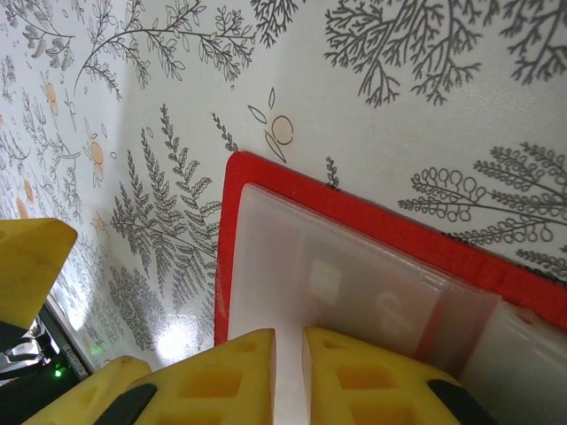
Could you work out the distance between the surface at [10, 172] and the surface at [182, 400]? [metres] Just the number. 0.361
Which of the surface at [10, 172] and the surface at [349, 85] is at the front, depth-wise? surface at [349, 85]
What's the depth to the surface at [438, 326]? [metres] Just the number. 0.068
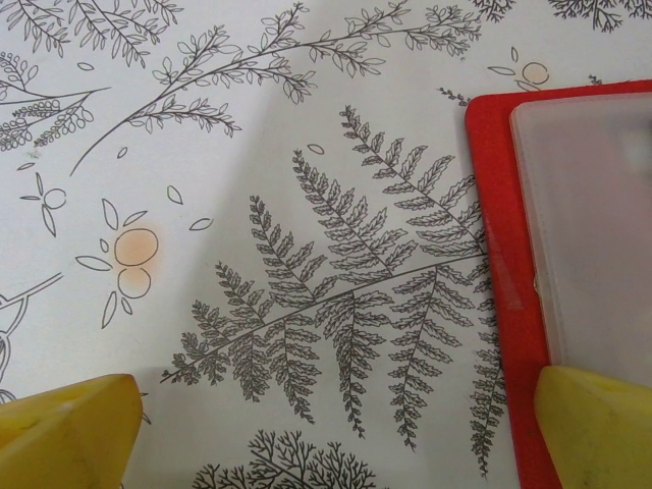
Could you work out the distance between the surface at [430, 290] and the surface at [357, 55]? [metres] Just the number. 0.074
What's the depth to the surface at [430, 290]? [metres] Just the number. 0.104
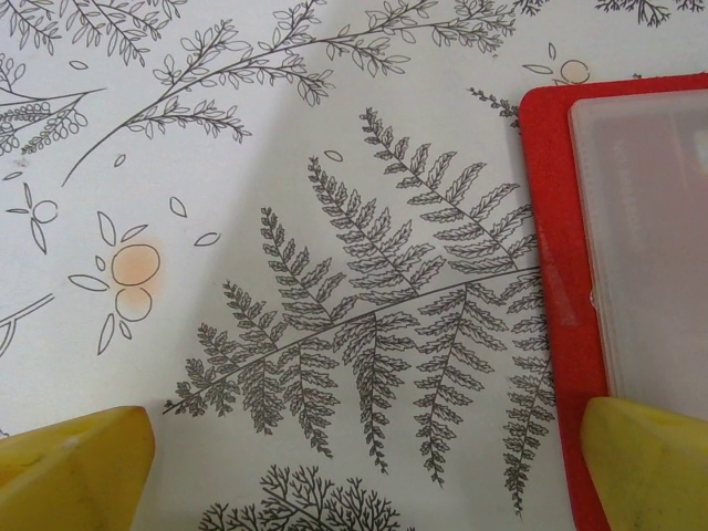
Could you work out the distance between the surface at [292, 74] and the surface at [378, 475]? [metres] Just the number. 0.105
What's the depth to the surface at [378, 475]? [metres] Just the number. 0.097
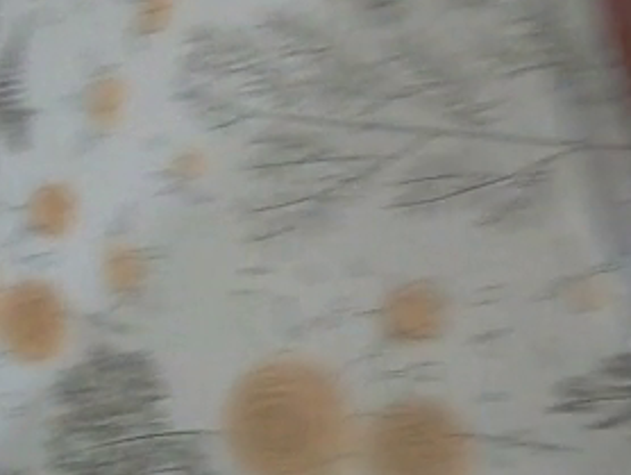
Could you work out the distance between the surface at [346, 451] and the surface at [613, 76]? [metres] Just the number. 0.128
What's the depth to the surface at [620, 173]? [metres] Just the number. 0.224
